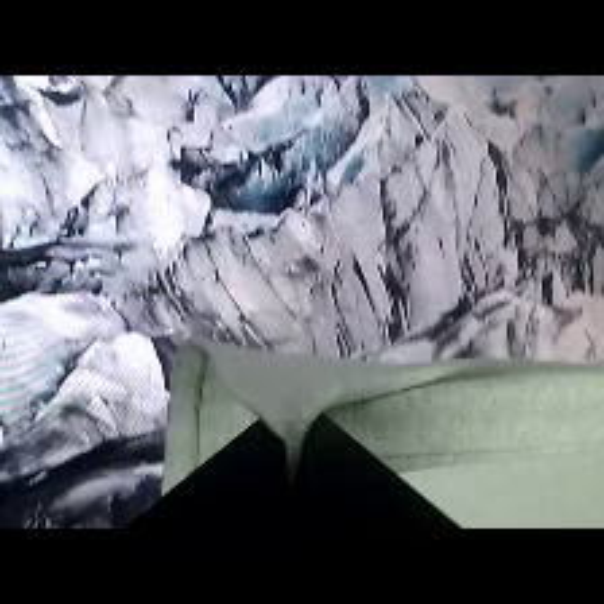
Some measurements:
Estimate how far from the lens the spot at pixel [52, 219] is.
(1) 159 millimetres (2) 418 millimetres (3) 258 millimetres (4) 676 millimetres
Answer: 3
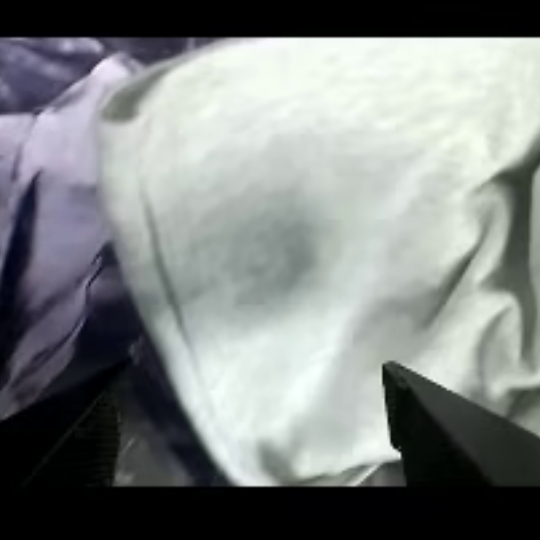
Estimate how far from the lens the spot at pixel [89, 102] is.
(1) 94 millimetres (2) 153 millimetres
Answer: 2
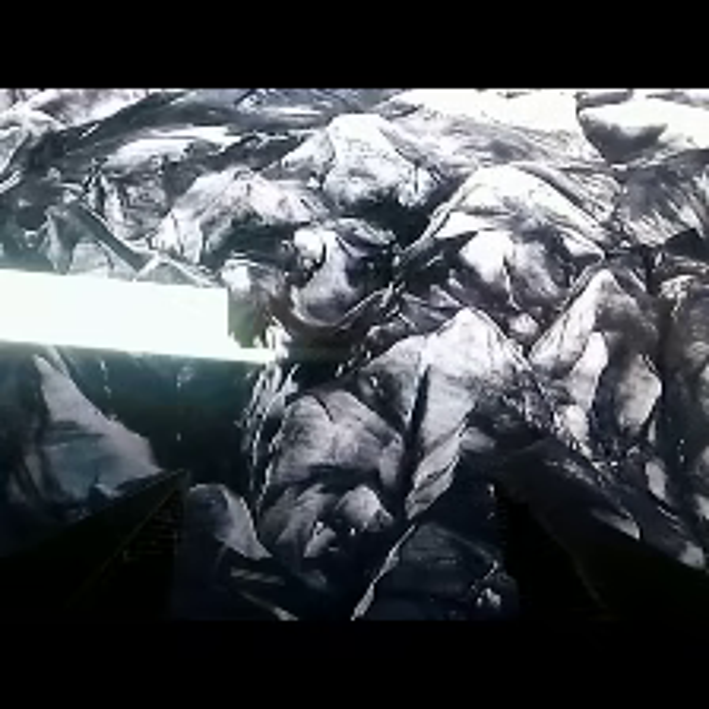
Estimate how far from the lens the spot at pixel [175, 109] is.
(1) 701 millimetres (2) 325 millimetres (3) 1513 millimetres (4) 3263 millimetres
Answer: 2
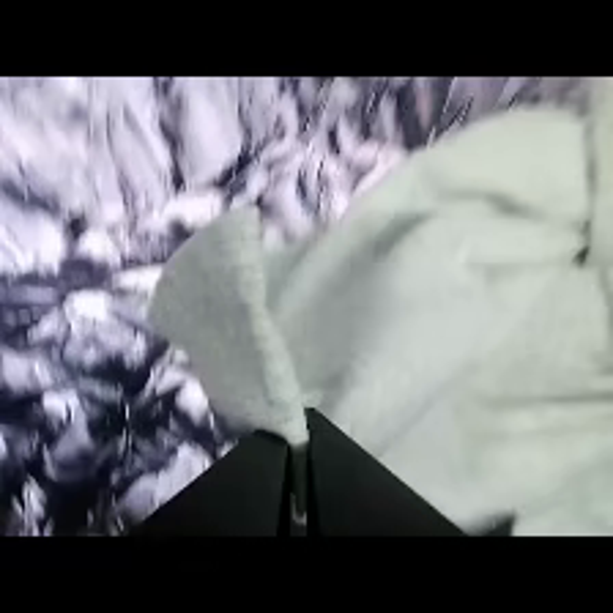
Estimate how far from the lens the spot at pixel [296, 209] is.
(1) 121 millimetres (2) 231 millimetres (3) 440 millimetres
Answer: 3
